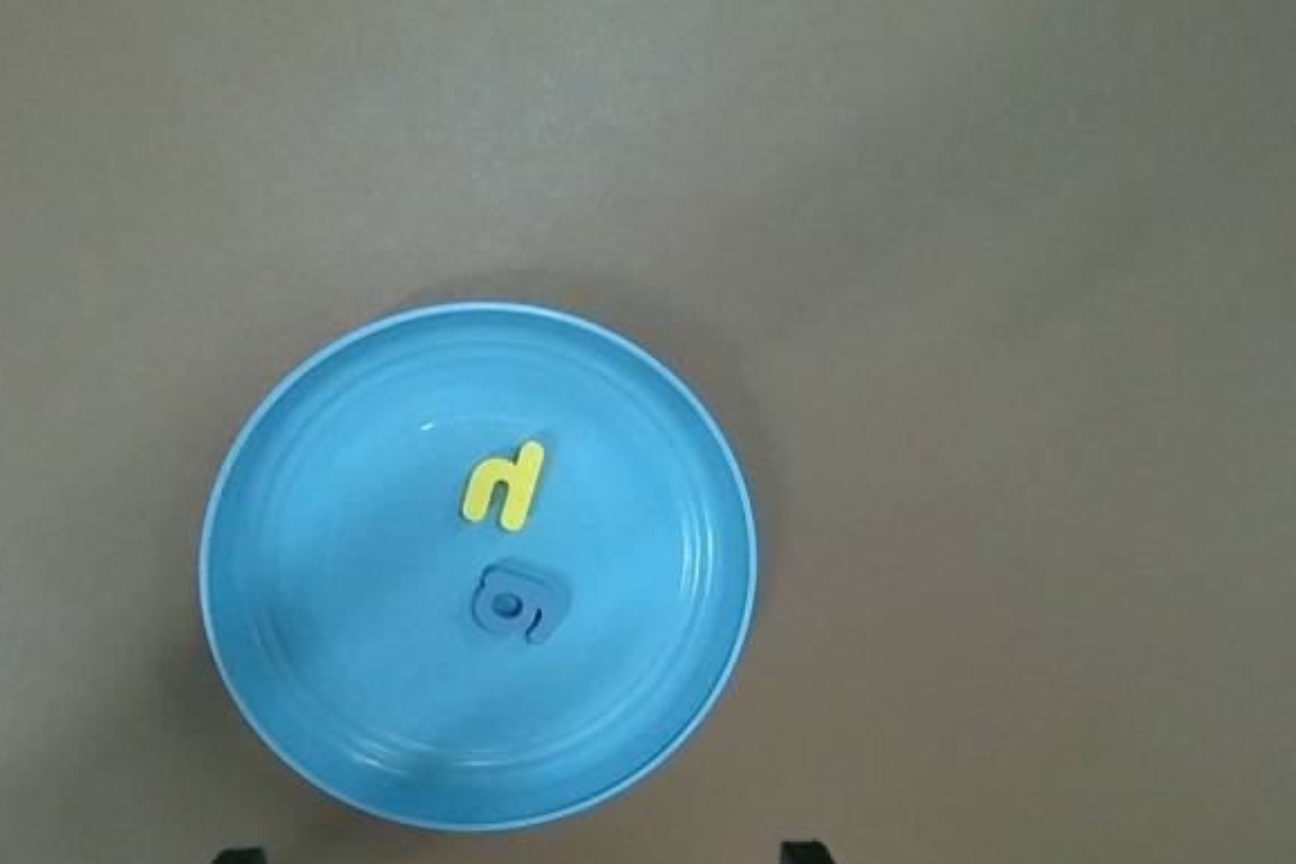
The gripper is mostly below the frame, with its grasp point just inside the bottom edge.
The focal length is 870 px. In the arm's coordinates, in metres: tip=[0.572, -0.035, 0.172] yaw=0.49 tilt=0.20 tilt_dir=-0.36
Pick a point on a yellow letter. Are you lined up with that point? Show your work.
Yellow letter: at (515, 482)
Going straight down, the gripper lands at: (490, 584)
Gap right in the picture ≈ 0.010 m
Gap up in the picture ≈ 0.039 m
Picture right, in the arm's axes = (cos(yaw), sin(yaw)) = (cos(0.49), sin(0.49)) = (0.882, 0.471)
Picture up, in the arm's axes = (-sin(yaw), cos(yaw)) = (-0.471, 0.882)
Move = gap right × picture right + gap up × picture up = 0.010 × (0.882, 0.471) + 0.039 × (-0.471, 0.882) = (-0.010, 0.039) m
Target = tip + move = (0.572, -0.035) + (-0.010, 0.039) = (0.562, 0.004) m
Distance to move = √((-0.010)² + 0.039²) = 0.040 m
Lined up (within 0.02 m)? 0.040 ≥ 0.02, so no
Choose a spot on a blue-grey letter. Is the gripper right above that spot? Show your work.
Blue-grey letter: at (515, 600)
Going straight down, the gripper lands at: (490, 584)
Gap right in the picture ≈ 0.009 m
Gap up in the picture ≈ -0.008 m
Picture right, in the arm's axes = (cos(yaw), sin(yaw)) = (cos(0.49), sin(0.49)) = (0.882, 0.471)
Picture up, in the arm's axes = (-sin(yaw), cos(yaw)) = (-0.471, 0.882)
Move = gap right × picture right + gap up × picture up = 0.009 × (0.882, 0.471) + (-0.008) × (-0.471, 0.882) = (0.012, -0.003) m
Target = tip + move = (0.572, -0.035) + (0.012, -0.003) = (0.584, -0.038) m
Distance to move = √(0.012² + (-0.003)²) = 0.012 m
Lined up (within 0.02 m)? 0.012 < 0.02, so yes
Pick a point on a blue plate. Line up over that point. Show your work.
Blue plate: at (345, 697)
Going straight down, the gripper lands at: (490, 584)
Gap right in the picture ≈ -0.057 m
Gap up in the picture ≈ -0.043 m
Picture right, in the arm's axes = (cos(yaw), sin(yaw)) = (cos(0.49), sin(0.49)) = (0.882, 0.471)
Picture up, in the arm's axes = (-sin(yaw), cos(yaw)) = (-0.471, 0.882)
Move = gap right × picture right + gap up × picture up = -0.057 × (0.882, 0.471) + (-0.043) × (-0.471, 0.882) = (-0.030, -0.065) m
Target = tip + move = (0.572, -0.035) + (-0.030, -0.065) = (0.542, -0.100) m
Distance to move = √((-0.030)² + (-0.065)²) = 0.072 m
Lined up already (within 0.02 m)? 0.072 ≥ 0.02, so no
